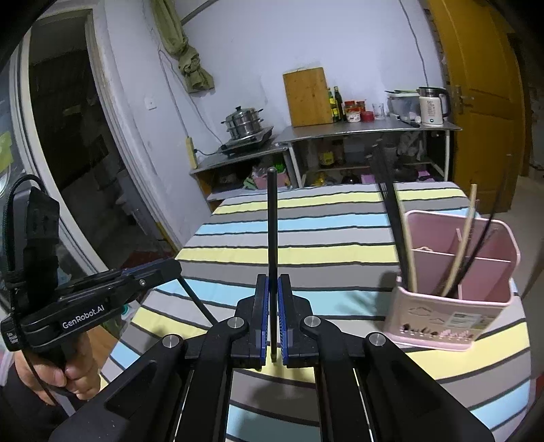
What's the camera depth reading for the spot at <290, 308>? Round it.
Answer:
0.1 metres
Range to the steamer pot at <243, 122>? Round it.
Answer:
1.3 metres
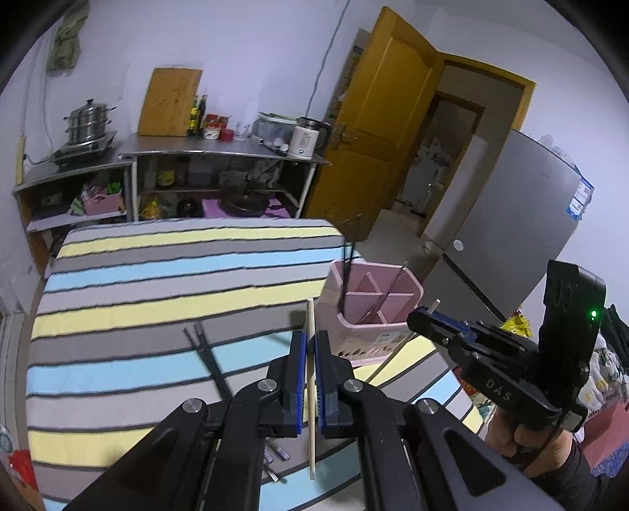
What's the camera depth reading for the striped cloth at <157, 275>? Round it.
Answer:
0.4 metres
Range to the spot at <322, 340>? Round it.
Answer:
0.1 metres
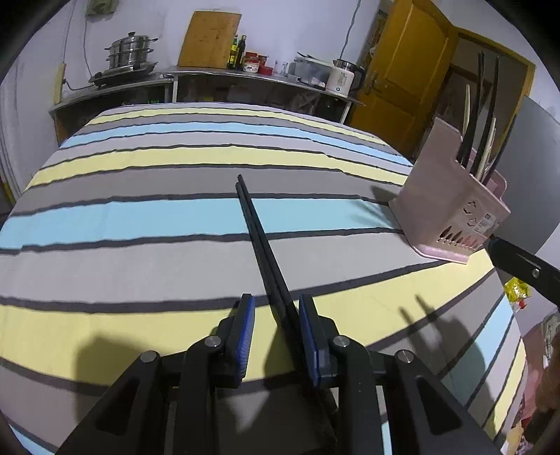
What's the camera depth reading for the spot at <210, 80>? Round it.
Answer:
1.0 metres
